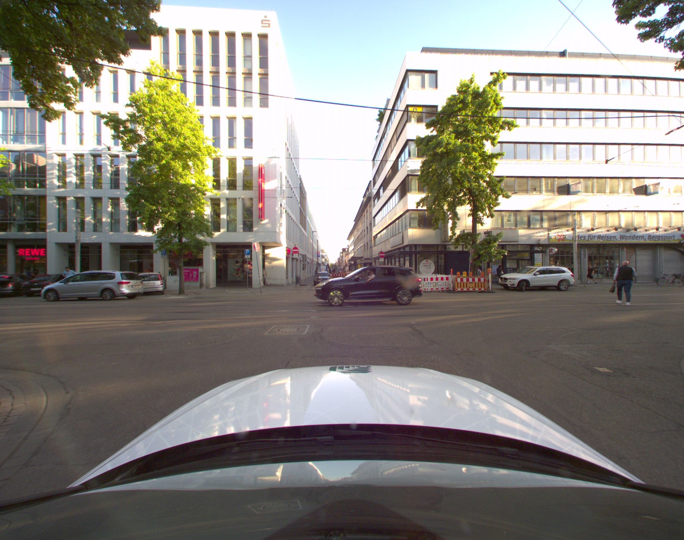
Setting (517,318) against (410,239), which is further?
(410,239)

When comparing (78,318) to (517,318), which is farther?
(78,318)

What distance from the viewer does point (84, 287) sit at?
13.7 meters

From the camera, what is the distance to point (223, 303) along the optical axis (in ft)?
39.2

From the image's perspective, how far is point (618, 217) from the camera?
2435 cm

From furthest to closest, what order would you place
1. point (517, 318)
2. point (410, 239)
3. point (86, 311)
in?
point (410, 239) → point (86, 311) → point (517, 318)

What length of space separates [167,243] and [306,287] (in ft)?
35.7

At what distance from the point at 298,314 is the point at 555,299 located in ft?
38.8

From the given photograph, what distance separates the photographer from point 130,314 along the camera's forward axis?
9087mm

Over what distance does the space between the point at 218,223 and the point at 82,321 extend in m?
16.7

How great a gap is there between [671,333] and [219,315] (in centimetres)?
1221

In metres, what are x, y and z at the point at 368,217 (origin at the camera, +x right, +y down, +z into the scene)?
(4.01, -9.34, 47.41)

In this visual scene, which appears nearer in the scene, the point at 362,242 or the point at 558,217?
the point at 558,217

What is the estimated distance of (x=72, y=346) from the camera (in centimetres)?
533

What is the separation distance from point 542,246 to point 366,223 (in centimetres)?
3070

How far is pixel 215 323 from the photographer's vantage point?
7583 mm

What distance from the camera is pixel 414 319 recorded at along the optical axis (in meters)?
7.74

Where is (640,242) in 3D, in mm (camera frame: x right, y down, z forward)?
(27033, -2383, 23535)

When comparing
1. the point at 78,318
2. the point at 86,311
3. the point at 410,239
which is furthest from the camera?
the point at 410,239

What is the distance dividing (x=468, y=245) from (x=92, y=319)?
836 inches

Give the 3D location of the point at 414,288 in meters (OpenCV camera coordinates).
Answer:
(3.02, 0.86, 11.32)

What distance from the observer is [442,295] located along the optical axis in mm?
14757

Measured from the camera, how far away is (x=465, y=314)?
27.7ft
